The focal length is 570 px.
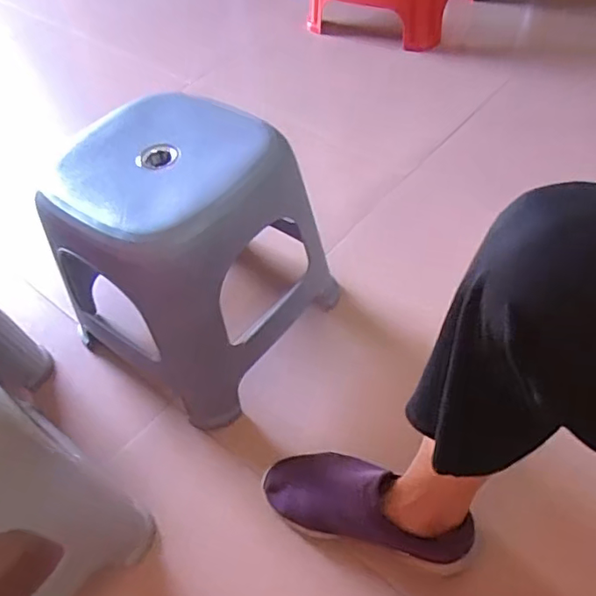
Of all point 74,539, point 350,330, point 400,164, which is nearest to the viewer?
point 74,539

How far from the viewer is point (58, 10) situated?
1.67 meters

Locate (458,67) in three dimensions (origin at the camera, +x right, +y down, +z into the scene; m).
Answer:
(0.396, -0.566, 1.407)

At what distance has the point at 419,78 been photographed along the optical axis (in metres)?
1.43

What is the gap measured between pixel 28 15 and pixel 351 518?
170.1 centimetres

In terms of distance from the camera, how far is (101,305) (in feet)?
2.95

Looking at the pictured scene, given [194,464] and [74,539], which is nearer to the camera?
[74,539]

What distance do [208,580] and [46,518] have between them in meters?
0.19

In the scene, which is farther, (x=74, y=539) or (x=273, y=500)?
(x=273, y=500)

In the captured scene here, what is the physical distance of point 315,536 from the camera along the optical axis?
0.65 m

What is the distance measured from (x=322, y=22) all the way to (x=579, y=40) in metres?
0.62

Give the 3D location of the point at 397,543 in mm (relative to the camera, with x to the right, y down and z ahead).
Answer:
(103, 255, 593)

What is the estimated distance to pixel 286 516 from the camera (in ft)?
2.16

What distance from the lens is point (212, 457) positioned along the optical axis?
71.3 centimetres

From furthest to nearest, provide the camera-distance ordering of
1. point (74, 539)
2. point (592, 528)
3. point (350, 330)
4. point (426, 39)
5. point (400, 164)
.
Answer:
1. point (426, 39)
2. point (400, 164)
3. point (350, 330)
4. point (592, 528)
5. point (74, 539)

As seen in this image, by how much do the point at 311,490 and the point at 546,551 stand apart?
0.26 metres

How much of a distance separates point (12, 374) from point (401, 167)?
0.78 metres

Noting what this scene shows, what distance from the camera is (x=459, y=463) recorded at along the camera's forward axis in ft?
1.46

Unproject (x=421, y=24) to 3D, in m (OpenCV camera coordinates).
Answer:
(0.289, -0.643, 1.341)

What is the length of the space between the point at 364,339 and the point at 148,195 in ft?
1.25

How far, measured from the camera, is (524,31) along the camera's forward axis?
1.39m

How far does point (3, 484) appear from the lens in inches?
19.08

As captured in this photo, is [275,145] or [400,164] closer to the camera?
[275,145]
